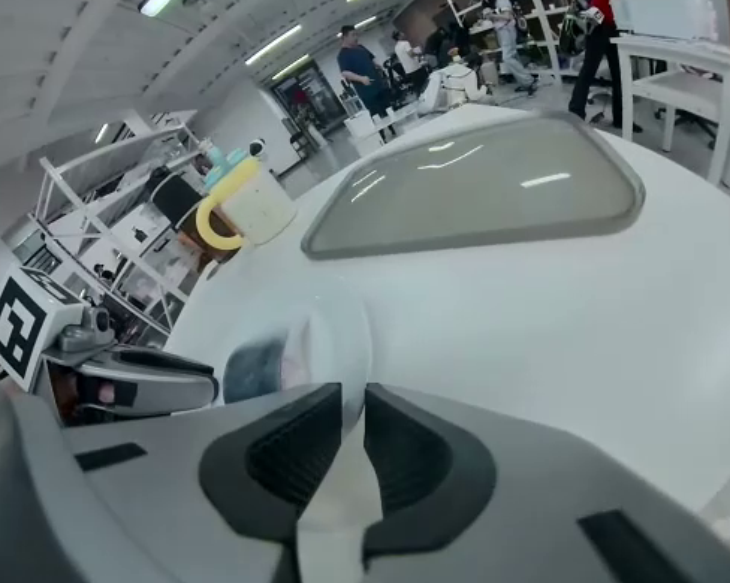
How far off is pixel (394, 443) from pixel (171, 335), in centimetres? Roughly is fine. 54 centimetres
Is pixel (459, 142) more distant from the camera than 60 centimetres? no
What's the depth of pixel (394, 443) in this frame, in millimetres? 85 millimetres
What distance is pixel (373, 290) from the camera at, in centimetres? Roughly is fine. 19 centimetres
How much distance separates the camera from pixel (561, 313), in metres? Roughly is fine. 0.10 metres
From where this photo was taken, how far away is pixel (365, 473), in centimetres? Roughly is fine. 11 centimetres
